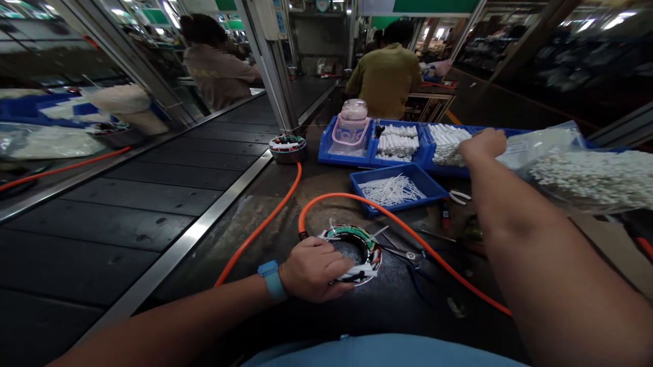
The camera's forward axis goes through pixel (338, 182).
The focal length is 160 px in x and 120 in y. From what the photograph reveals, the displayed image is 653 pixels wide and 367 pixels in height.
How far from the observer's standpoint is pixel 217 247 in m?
0.328

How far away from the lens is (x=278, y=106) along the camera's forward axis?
1.553 ft

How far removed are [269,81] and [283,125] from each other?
0.152 m

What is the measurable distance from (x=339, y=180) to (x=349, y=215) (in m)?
0.143

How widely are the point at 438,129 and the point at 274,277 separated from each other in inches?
25.47

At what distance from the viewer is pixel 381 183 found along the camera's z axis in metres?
0.444

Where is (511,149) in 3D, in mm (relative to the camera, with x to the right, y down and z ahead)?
(535, -136, 495)

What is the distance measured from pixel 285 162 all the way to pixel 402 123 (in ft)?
1.469

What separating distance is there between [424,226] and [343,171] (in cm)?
29.4

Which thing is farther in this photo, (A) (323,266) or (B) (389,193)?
(B) (389,193)

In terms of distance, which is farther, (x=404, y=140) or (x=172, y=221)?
(x=404, y=140)

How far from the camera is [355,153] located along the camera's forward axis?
20.69 inches

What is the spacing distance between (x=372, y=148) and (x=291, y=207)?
1.023 feet

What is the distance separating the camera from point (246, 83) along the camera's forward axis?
117.3cm

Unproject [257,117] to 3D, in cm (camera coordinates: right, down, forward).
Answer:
(-43.6, -45.4, 84.9)

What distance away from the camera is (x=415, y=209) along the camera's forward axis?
0.404 meters

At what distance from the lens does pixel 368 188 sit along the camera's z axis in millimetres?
438

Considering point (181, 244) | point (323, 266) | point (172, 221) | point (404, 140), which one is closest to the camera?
point (323, 266)

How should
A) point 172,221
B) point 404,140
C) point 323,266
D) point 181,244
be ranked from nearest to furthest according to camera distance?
point 323,266, point 181,244, point 172,221, point 404,140

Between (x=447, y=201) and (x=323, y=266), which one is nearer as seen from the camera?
(x=323, y=266)

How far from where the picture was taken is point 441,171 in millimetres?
466

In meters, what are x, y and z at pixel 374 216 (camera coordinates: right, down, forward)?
(0.086, 0.109, 0.385)

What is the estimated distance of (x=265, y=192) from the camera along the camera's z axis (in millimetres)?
441
